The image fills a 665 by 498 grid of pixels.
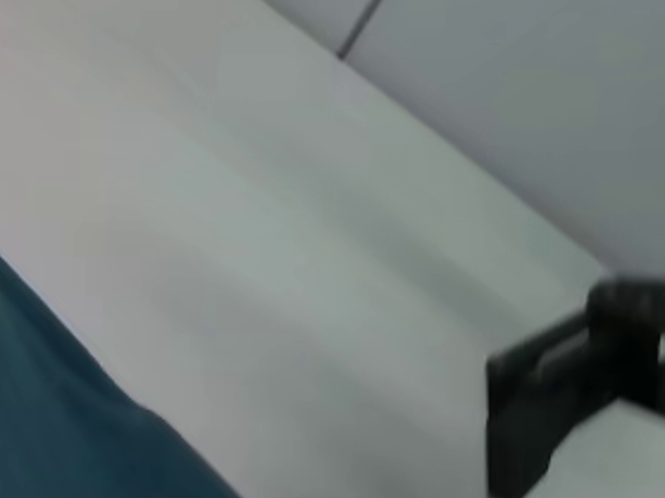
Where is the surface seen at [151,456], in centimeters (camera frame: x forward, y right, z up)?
(38.7, -4.7, -5.5)

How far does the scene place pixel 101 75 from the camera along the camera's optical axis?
0.602 m

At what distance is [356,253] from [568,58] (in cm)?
27.6

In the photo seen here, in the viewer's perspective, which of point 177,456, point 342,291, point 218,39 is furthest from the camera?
point 218,39

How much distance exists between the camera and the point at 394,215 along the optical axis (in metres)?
0.669

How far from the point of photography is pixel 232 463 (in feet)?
1.354

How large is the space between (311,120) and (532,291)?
0.137 metres

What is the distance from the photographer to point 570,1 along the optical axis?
81.4 cm

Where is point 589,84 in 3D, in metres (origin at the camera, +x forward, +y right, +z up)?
(0.821, 0.147, 0.094)

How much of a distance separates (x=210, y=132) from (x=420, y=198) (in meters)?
0.132

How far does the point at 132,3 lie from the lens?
704 mm

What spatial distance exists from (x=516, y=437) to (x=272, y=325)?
0.181 meters

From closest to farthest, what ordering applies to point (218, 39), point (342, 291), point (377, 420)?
point (377, 420) < point (342, 291) < point (218, 39)

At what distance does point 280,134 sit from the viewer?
2.192ft

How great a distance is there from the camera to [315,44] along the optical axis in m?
0.836

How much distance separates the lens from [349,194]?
654 mm

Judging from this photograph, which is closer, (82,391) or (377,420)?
(82,391)

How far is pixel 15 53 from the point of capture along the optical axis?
56.9 centimetres

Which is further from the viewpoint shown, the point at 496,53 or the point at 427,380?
the point at 496,53

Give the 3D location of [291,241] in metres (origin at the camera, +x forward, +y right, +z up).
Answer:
(0.571, -0.016, 0.003)

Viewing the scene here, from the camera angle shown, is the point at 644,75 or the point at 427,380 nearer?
the point at 427,380

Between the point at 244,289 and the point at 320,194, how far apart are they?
0.130 metres

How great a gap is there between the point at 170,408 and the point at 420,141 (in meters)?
0.401
